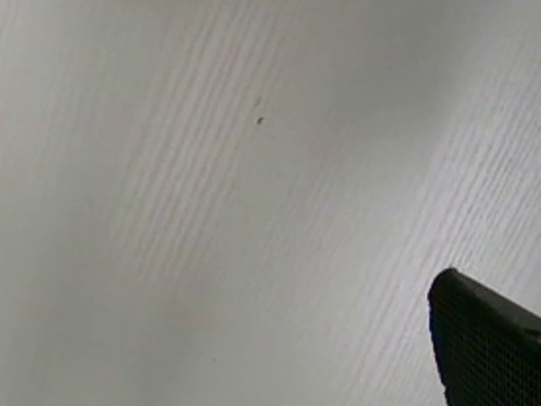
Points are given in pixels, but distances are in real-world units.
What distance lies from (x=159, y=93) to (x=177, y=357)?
12.4 cm

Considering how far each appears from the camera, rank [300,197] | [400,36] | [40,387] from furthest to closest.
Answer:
[40,387]
[300,197]
[400,36]

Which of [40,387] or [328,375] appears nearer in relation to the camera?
[328,375]

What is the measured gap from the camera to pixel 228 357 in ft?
1.167

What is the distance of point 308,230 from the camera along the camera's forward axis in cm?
33.3

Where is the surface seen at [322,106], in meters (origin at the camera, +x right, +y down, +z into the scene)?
(0.021, -0.040, 0.318)

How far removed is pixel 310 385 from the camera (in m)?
0.352

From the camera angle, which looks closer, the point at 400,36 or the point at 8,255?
the point at 400,36

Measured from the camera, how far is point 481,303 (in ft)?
0.416

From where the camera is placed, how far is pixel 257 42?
31.5 cm

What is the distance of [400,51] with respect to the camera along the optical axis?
0.306 meters

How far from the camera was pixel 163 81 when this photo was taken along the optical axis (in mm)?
326

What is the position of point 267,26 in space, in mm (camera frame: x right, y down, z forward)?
(-2, -72, 313)

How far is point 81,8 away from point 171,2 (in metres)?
0.041

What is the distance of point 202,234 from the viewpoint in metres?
0.342

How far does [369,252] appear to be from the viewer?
1.084 ft

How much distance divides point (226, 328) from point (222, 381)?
0.027m

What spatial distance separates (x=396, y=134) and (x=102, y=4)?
5.32 inches

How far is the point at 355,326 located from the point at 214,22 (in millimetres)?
144

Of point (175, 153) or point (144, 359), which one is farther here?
point (144, 359)

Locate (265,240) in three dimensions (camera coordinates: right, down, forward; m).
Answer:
(-0.003, 0.016, 0.337)

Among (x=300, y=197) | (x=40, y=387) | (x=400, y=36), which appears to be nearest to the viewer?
(x=400, y=36)

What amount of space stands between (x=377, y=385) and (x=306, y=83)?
137mm
